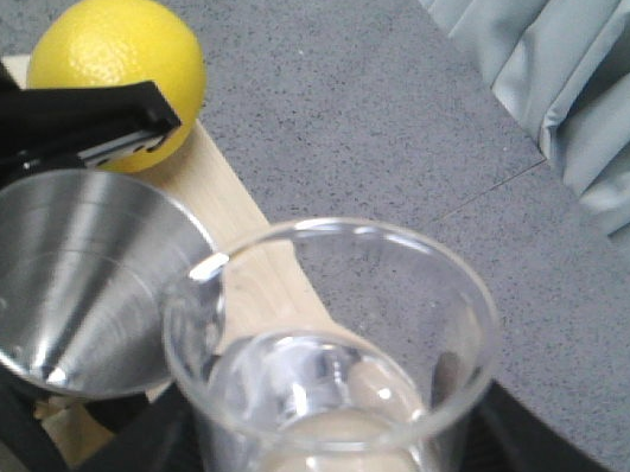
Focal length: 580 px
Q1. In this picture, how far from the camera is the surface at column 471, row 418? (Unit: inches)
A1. 3.6

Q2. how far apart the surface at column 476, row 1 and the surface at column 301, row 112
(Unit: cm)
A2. 23.7

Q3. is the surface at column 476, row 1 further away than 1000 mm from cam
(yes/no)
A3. no

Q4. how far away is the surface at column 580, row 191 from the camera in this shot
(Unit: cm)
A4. 51.1

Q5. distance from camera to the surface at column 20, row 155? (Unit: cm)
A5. 15.4

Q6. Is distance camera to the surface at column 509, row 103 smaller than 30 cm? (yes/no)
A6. no

